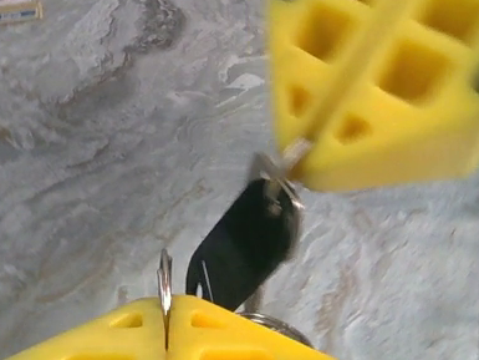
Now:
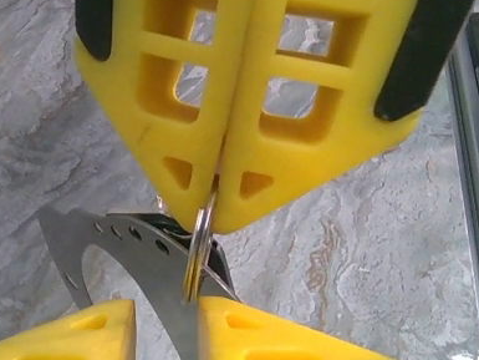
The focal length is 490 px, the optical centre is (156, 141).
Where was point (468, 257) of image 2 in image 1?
[477, 336]
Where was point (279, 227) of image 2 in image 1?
[297, 259]
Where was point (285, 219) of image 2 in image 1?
[304, 253]
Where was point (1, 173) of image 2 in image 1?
[26, 136]
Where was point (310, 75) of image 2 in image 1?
moved
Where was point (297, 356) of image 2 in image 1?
on the gripper
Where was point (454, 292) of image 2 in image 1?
out of view
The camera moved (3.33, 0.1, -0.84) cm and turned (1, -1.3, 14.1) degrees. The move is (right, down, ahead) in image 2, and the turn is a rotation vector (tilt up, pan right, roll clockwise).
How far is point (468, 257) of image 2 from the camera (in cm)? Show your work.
In image 1: (477, 336)
Lens distortion: small
Without the rotation = (477, 336) rotated by (-1, 1.3, -14.1) degrees = (535, 262)
Parallax in x = 535 - 468 = 67 px
Pixels from centre = 535 - 156 = 379 px
Depth = (focal length * move right - pixels from centre * move ahead) / parallax = (490 * 3.33 - 379 * (-0.84)) / 67 = (1631.7 - (-318.36)) / 67 = 1950.06 / 67 = 29.1 cm
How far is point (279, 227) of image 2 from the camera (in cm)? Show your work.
In image 1: (297, 259)
Lens distortion: small
Without the rotation = (297, 259) rotated by (-1, 1.3, -14.1) degrees = (335, 229)
Parallax in x = 335 - 279 = 56 px
Pixels from centre = 335 - 156 = 179 px
Depth = (focal length * move right - pixels from centre * move ahead) / parallax = (490 * 3.33 - 179 * (-0.84)) / 56 = (1631.7 - (-150.36)) / 56 = 1782.06 / 56 = 31.8 cm
